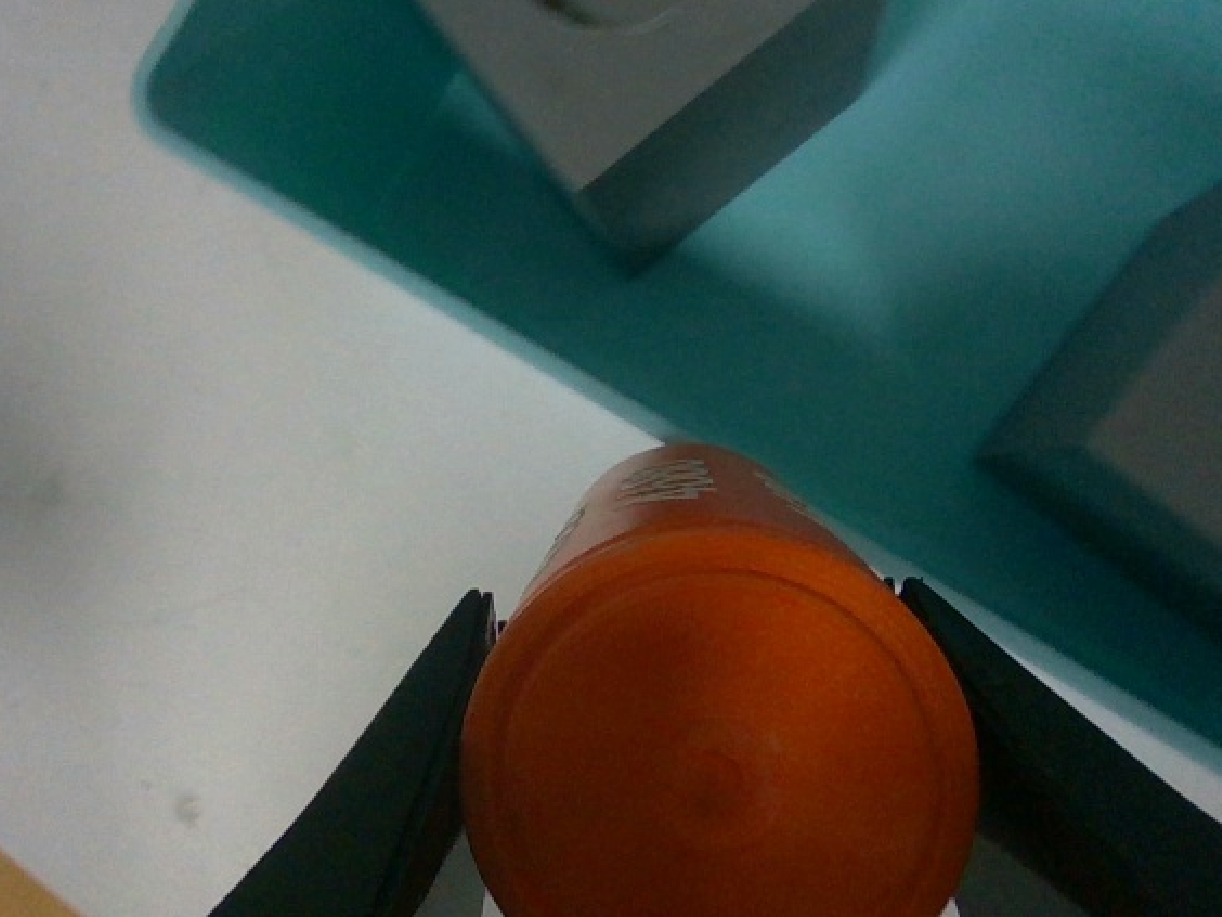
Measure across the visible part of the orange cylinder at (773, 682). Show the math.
Real size ≈ 4.2 cm
Opposite edges: (477, 682), (958, 682)
Size in the image = 958 − 477 = 481 px
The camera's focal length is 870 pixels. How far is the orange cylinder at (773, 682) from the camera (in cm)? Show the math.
Distance = focal length × real size / size in the image = 870 × 4.2 / 481 = 7.6 cm
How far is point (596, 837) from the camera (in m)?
0.073
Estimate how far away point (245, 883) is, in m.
0.061
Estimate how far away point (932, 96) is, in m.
0.261
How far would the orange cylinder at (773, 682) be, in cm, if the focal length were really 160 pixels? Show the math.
Distance = focal length × real size / size in the image = 160 × 4.2 / 481 = 1.4 cm
